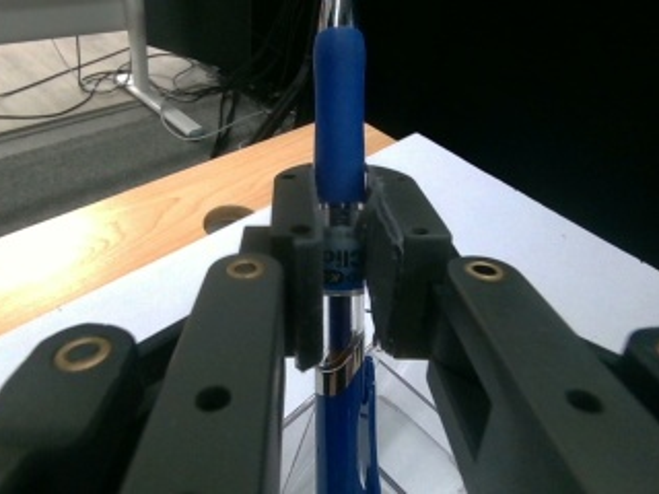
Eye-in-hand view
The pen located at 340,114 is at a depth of 99 mm.
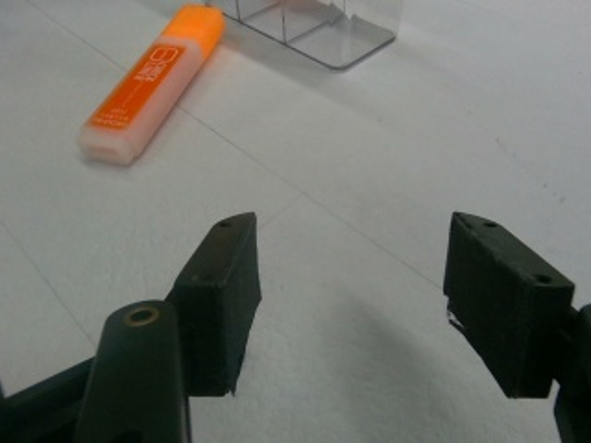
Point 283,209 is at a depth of 164 mm.
